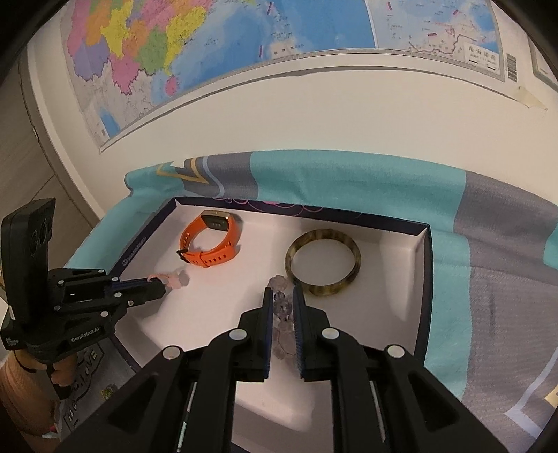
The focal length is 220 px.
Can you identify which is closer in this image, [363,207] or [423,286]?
[423,286]

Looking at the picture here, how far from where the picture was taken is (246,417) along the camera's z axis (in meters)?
0.104

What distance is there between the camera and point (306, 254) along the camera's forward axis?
0.184 metres

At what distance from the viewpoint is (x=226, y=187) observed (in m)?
0.312

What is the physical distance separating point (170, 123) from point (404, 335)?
0.414 metres

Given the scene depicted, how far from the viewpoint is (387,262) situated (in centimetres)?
15.7

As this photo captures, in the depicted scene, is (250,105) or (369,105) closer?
(369,105)

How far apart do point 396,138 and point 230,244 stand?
19.6 cm

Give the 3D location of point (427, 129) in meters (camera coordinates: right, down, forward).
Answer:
(0.143, -0.108, 0.151)

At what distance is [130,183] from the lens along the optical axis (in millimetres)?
442

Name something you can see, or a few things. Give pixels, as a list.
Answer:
- bangle (323, 260)
- clear bead bracelet (283, 308)
- map (244, 42)

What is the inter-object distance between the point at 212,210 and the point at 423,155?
0.232 meters

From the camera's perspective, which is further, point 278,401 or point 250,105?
point 250,105

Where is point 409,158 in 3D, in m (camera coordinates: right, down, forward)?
(0.133, -0.085, 0.179)

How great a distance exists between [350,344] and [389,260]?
11.1cm

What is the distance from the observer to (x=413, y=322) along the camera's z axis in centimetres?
11.5

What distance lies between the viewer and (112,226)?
1.127ft

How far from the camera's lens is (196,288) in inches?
7.36
